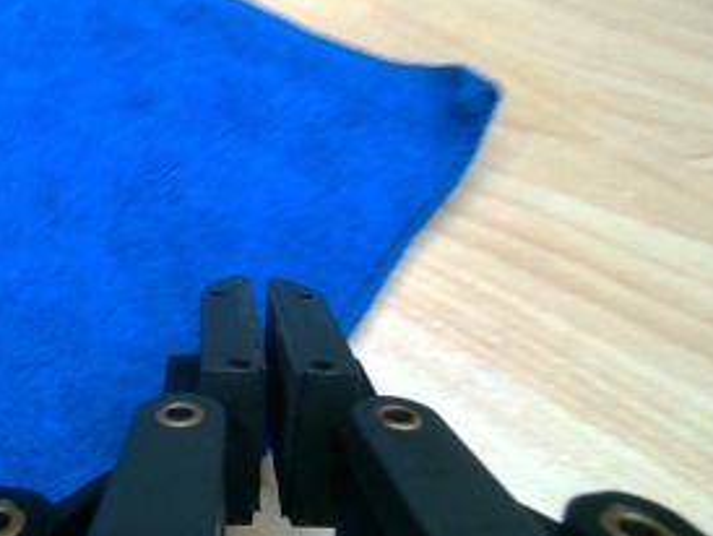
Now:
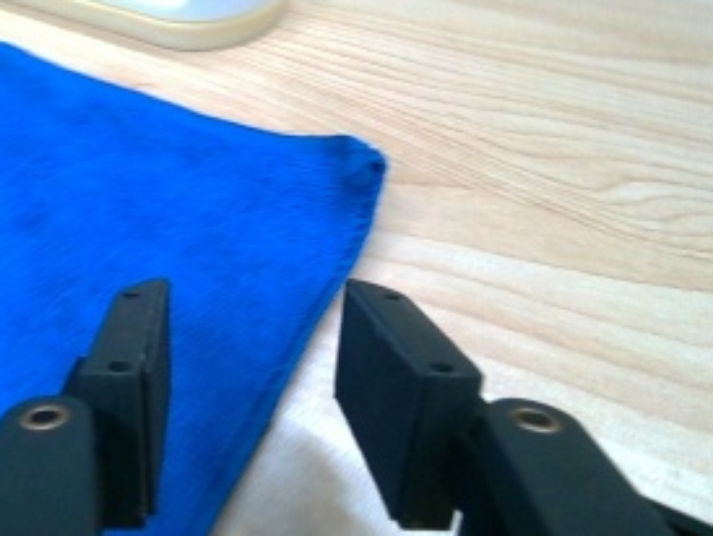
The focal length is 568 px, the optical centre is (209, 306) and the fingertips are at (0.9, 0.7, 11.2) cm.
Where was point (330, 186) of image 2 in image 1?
[437, 113]
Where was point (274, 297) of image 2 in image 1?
[373, 208]
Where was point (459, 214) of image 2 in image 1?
[554, 160]
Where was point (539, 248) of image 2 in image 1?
[629, 202]
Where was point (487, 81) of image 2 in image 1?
[592, 40]
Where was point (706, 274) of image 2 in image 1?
out of view
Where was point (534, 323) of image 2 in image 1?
[617, 268]
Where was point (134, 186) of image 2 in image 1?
[239, 87]
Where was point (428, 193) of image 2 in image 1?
[525, 137]
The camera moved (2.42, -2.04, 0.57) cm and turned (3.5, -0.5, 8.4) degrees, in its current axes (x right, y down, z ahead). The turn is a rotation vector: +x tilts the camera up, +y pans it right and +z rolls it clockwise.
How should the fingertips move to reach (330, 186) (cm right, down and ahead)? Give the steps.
Same point in image 1: (437, 113)
Lens distortion: small
Corrected for the turn = (437, 113) rotated by (-3.5, 0.5, -8.4) degrees = (410, 119)
Shift in x = 410 - 330 = 80 px
Pixels from centre = 410 - 209 = 201 px
Depth = (focal length × move right - pixels from centre × move ahead) / shift = (568 × 2.42 - 201 × 0.57) / 80 = (1374.56 - 114.57) / 80 = 1259.99 / 80 = 15.7 cm
Right of the camera = (x - centre x) × depth / focal length = (330 - 209) × 15.7 / 568 = 3.3 cm
Down from the camera = (y - centre y) × depth / focal length = (186 - 306) × 15.7 / 568 = -3.3 cm
Offset = (right, down, depth) - fingertips = (3.3, -3.3, 15.7) - (0.9, 0.7, 11.2) = (2.4, -4.0, 4.5) cm
Between the fingers? no
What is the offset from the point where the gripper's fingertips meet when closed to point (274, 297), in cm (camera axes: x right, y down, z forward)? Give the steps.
Same point in image 1: (373, 208)
Lens distortion: small
Corrected for the turn = (373, 208) rotated by (-3.5, 0.5, -8.4) degrees = (363, 220)
Shift in x = 363 - 274 = 89 px
Pixels from centre = 363 - 209 = 154 px
Depth = (focal length × move right - pixels from centre × move ahead) / shift = (568 × 2.42 - 154 × 0.57) / 89 = (1374.56 - 87.78) / 89 = 1286.78 / 89 = 14.5 cm
Right of the camera = (x - centre x) × depth / focal length = (274 - 209) × 14.5 / 568 = 1.7 cm
Down from the camera = (y - centre y) × depth / focal length = (297 - 306) × 14.5 / 568 = -0.2 cm
Offset = (right, down, depth) - fingertips = (1.7, -0.2, 14.5) - (0.9, 0.7, 11.2) = (0.8, -0.9, 3.3) cm
Between the fingers? no
